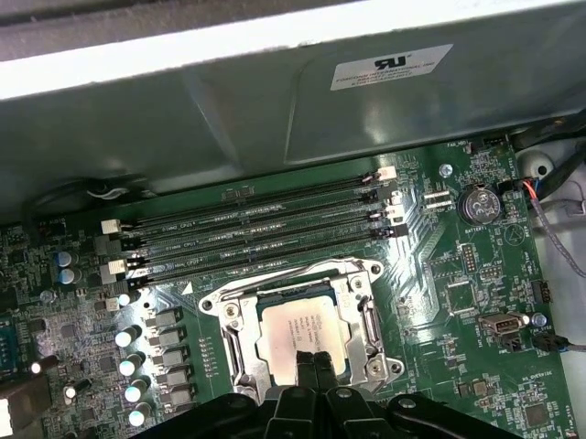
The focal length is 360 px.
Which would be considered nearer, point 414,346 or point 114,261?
point 114,261

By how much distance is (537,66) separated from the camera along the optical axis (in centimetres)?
11.9

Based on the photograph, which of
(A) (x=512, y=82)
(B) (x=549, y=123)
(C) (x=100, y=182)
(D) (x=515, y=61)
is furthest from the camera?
(B) (x=549, y=123)

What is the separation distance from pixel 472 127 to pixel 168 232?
0.576ft

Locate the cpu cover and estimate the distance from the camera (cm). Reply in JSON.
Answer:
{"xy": [370, 319], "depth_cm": 19.5}

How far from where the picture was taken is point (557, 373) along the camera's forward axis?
0.205 m

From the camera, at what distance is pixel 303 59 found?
0.083m

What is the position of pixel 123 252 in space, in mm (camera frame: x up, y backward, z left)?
(-14, -180, 85)

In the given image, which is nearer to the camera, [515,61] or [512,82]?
[515,61]

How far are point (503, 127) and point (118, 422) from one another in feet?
0.877

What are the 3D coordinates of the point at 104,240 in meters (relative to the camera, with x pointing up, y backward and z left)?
(-0.008, -0.189, 0.099)

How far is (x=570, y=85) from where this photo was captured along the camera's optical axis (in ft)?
0.495

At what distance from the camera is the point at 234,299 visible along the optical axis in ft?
0.629

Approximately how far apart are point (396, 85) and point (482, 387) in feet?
0.585

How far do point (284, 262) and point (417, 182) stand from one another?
0.089 meters

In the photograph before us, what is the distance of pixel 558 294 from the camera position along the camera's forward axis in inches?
8.71

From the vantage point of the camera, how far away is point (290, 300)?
19.2 cm

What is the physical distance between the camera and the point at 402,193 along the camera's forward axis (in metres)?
0.206
